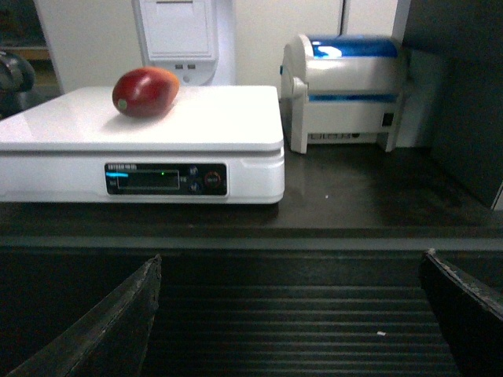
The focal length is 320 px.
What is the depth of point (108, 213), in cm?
36.6
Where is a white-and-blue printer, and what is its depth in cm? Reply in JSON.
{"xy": [346, 91], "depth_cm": 46.7}
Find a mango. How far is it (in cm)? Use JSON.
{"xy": [145, 93], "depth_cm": 36.1}
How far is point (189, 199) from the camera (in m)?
0.35
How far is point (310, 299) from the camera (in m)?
0.39
